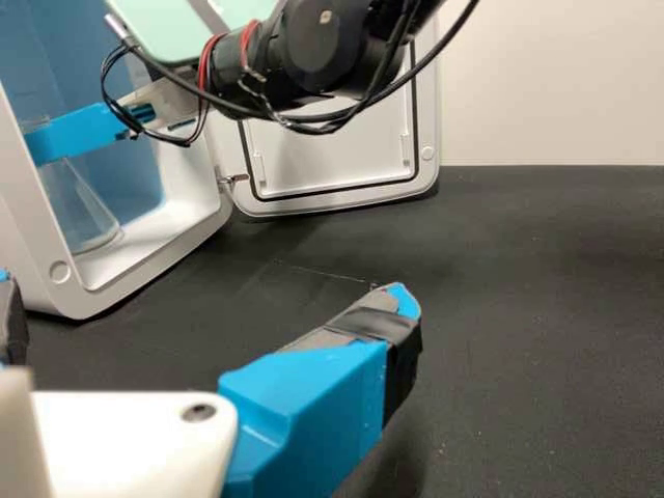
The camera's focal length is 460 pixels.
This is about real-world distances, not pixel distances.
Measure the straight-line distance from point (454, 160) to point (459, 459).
~55 cm.
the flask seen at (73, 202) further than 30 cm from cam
Yep.
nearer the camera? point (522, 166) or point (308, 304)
Point (308, 304).
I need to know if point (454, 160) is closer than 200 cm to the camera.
Yep.
